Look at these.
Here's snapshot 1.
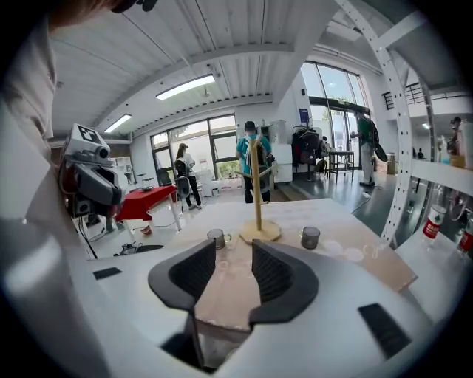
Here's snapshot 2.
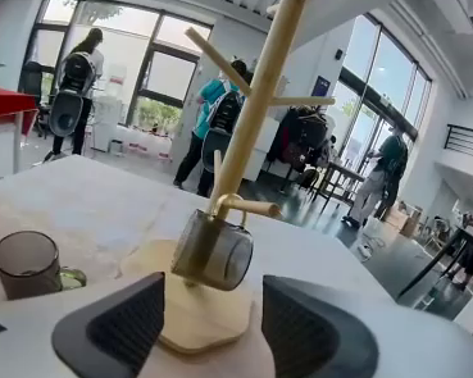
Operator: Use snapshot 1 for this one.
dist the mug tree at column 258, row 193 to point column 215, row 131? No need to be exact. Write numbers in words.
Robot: Three hundred seventy-three centimetres
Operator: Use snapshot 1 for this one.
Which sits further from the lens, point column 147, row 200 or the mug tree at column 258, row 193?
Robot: Point column 147, row 200
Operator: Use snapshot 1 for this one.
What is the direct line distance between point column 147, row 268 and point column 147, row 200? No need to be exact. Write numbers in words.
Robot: One hundred fifteen centimetres
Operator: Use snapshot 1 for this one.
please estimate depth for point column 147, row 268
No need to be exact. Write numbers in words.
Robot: Twenty-six centimetres
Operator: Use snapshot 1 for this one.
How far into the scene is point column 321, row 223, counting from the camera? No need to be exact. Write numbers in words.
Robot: Thirty-eight centimetres
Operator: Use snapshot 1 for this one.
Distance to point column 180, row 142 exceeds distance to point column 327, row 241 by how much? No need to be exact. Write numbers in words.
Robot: Three hundred forty-four centimetres
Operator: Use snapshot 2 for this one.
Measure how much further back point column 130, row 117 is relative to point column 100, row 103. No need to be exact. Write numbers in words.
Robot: Sixty-eight centimetres
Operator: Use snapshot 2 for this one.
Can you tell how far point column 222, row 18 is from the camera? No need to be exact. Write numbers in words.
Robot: Two hundred forty-nine centimetres
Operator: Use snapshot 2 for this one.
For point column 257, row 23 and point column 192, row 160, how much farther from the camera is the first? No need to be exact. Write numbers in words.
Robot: Thirty-five centimetres
